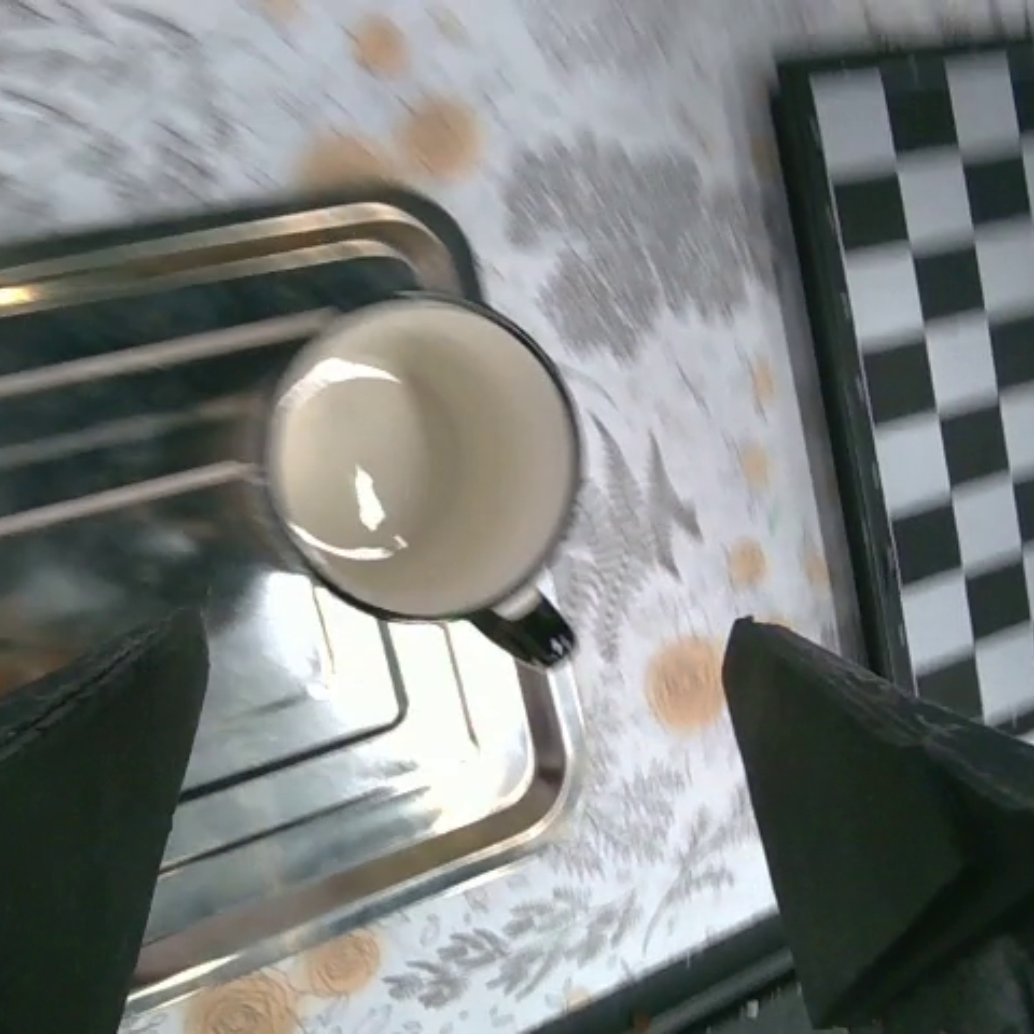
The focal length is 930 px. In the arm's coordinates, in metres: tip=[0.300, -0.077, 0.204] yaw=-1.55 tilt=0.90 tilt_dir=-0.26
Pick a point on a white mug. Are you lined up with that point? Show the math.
White mug: pixel (421, 464)
Where the gripper would land if it went straight down: (345, 591)
Error right in the image ≈ 0.046 m
Error up in the image ≈ 0.038 m
Image right, in the arm's axes = (cos(yaw), sin(yaw)) = (cos(-1.55), sin(-1.55)) = (0.021, -1.000)
Image up, in the arm's axes = (-sin(yaw), cos(yaw)) = (1.000, 0.021)
Move = error right × image right + error up × image up = 0.046 × (0.021, -1.000) + 0.038 × (1.000, 0.021) = (0.039, -0.045) m
New position = tip + move = (0.300, -0.077) + (0.039, -0.045) = (0.339, -0.122) m
Distance to move = √(0.039² + (-0.045)²) = 0.060 m
Lined up (within 0.02 m)? 0.060 ≥ 0.02, so no
